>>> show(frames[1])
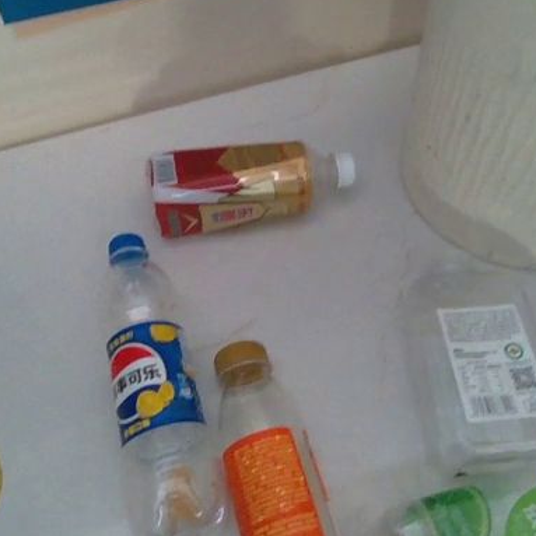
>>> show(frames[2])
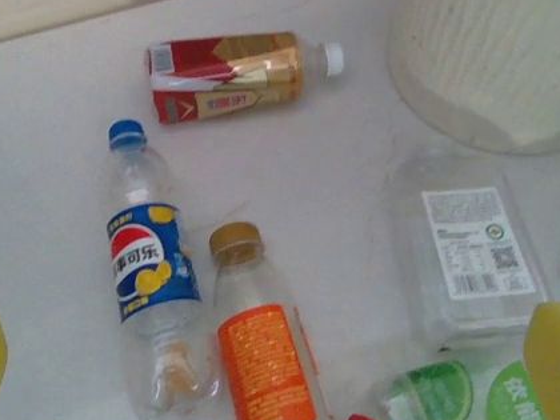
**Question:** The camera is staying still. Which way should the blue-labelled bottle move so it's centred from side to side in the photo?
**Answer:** Right

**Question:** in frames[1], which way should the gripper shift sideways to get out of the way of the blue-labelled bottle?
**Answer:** Right

